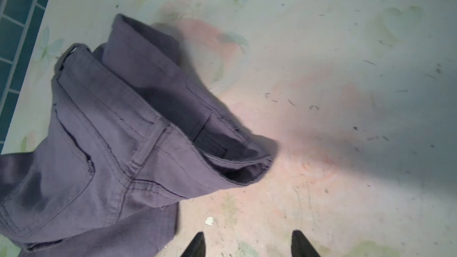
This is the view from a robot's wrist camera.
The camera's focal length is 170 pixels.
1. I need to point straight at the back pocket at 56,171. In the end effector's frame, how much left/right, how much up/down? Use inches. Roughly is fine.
left 9 inches / down 2 inches
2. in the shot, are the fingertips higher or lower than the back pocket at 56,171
lower
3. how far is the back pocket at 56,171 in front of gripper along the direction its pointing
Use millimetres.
approx. 114 millimetres
